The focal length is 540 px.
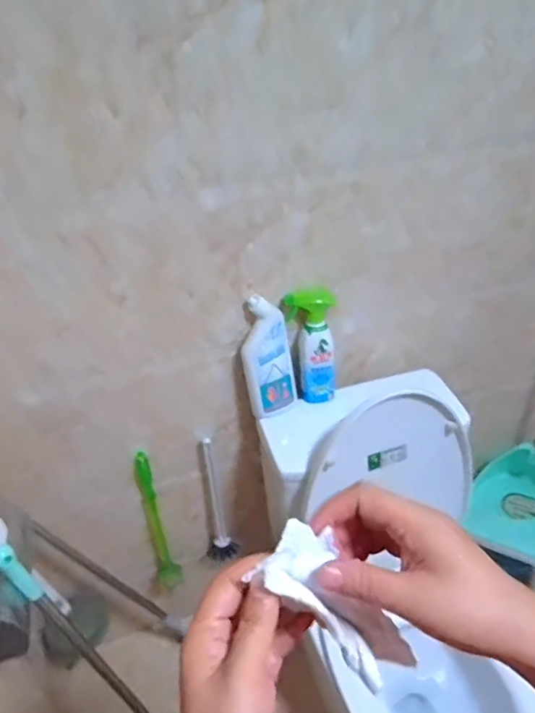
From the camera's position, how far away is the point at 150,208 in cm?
77.5

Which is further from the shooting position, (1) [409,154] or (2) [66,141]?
(1) [409,154]

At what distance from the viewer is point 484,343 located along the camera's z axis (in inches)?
45.04

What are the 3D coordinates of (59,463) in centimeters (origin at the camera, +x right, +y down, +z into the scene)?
(-37.6, 19.3, 97.7)

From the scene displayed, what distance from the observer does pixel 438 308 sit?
106.1 centimetres

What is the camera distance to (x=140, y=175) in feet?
2.43

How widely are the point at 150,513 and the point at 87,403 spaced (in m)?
0.31

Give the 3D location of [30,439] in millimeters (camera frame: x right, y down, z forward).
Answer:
(-406, 141, 923)

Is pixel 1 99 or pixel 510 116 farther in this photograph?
pixel 510 116

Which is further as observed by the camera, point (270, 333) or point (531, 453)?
point (531, 453)

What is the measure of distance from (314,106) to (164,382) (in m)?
0.51

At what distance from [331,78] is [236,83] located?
134 mm

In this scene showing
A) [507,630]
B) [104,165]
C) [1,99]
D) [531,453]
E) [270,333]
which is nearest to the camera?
[507,630]

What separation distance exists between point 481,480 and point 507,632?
1.11 metres

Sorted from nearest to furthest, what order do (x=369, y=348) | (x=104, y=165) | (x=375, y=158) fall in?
1. (x=104, y=165)
2. (x=375, y=158)
3. (x=369, y=348)

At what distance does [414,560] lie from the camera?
1.059ft

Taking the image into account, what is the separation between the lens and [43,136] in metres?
0.67

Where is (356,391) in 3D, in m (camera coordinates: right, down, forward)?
(0.174, 0.069, 1.062)

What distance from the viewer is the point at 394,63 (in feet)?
2.47

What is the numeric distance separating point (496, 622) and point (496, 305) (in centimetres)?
90.7

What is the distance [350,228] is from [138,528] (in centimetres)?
72.7

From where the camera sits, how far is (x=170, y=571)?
1209mm

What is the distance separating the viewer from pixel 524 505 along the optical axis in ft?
4.17
